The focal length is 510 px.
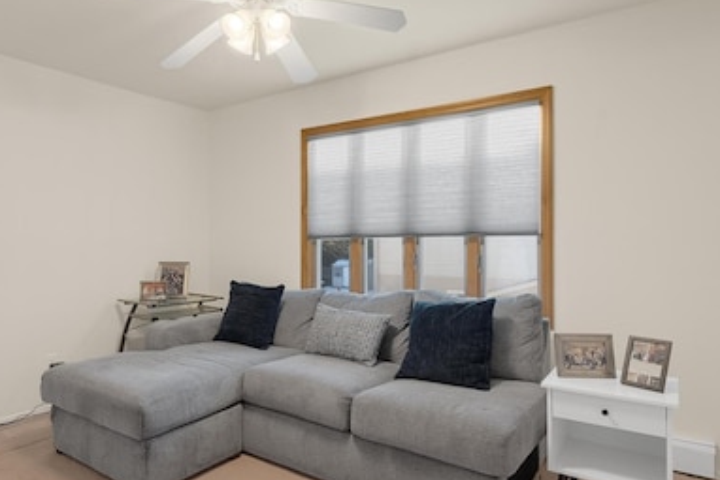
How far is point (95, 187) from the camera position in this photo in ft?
12.5

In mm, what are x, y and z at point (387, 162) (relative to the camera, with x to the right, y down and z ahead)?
(180, -574, 3892)

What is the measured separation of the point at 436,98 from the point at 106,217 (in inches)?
105

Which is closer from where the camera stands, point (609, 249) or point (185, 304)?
point (609, 249)

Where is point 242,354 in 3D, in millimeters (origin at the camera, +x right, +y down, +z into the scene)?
(-761, 733, 3158)

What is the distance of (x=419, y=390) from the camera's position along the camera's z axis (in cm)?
246

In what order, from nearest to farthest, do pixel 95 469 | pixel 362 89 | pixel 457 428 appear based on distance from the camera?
1. pixel 457 428
2. pixel 95 469
3. pixel 362 89

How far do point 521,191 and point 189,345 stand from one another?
2406mm

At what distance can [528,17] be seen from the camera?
10.2ft

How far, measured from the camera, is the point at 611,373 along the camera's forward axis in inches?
91.4

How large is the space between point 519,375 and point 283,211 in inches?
94.3

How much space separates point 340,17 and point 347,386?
1.72 meters

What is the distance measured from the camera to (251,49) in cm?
236

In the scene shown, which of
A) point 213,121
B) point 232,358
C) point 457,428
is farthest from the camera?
point 213,121

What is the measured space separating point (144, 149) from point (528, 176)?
304cm

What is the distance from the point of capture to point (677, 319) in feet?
9.47

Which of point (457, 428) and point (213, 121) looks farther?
point (213, 121)

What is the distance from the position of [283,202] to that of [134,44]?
170cm

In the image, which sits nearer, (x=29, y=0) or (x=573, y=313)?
(x=29, y=0)

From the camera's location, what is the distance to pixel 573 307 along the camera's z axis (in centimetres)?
317

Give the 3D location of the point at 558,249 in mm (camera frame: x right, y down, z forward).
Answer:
(1167, 62, 3213)

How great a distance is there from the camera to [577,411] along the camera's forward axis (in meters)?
2.19

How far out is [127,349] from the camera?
399 cm
